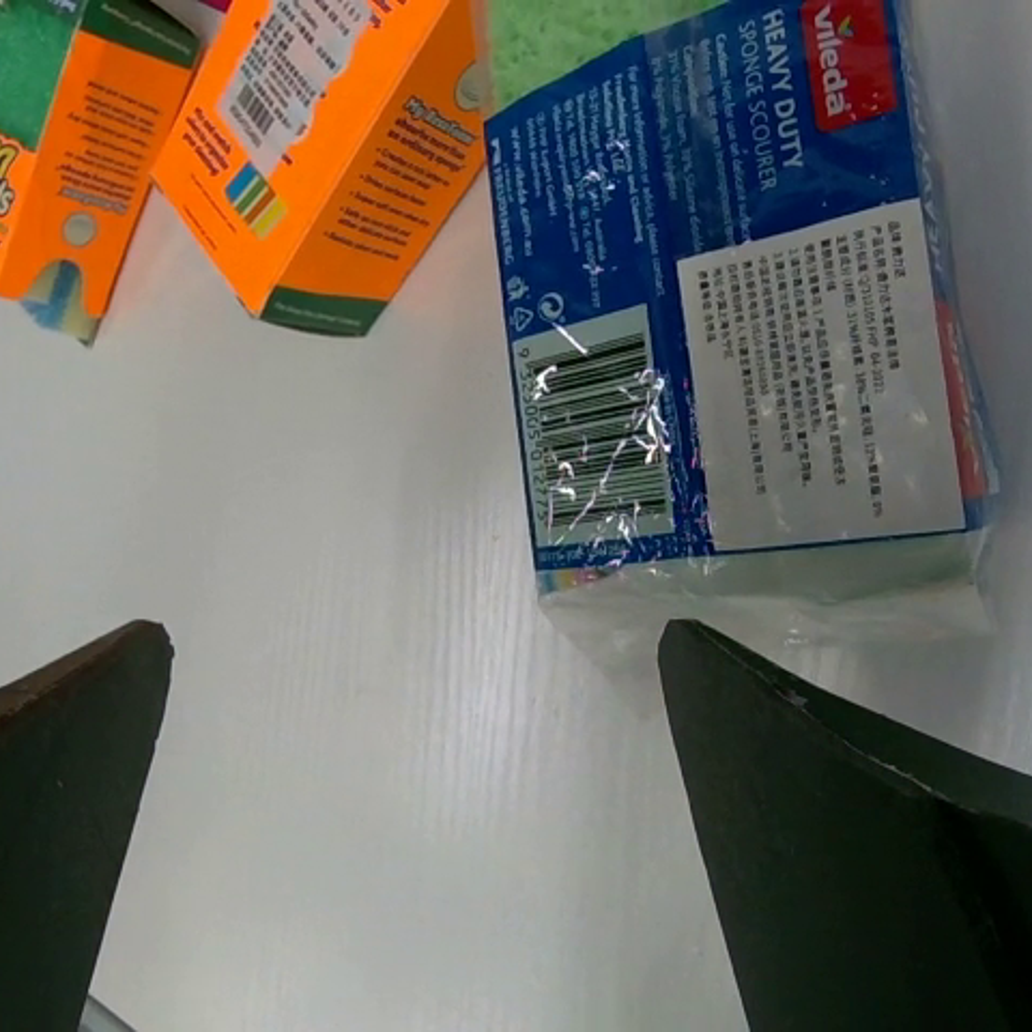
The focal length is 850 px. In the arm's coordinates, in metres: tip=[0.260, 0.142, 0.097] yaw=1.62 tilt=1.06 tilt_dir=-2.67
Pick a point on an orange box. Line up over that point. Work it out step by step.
Orange box: at (319, 155)
Spot straight below the gripper: (611, 615)
Gap right in the picture ≈ -0.056 m
Gap up in the picture ≈ 0.117 m
Picture right, in the arm's axes = (cos(yaw), sin(yaw)) = (cos(1.62), sin(1.62)) = (-0.049, 0.999)
Picture up, in the arm's axes = (-sin(yaw), cos(yaw)) = (-0.999, -0.049)
Move = gap right × picture right + gap up × picture up = -0.056 × (-0.049, 0.999) + 0.117 × (-0.999, -0.049) = (-0.114, -0.062) m
Goal = tip + move = (0.260, 0.142) + (-0.114, -0.062) = (0.146, 0.080) m
Length of the move = √((-0.114)² + (-0.062)²) = 0.130 m
Lined up before moving (within 0.02 m)? 0.130 ≥ 0.02, so no
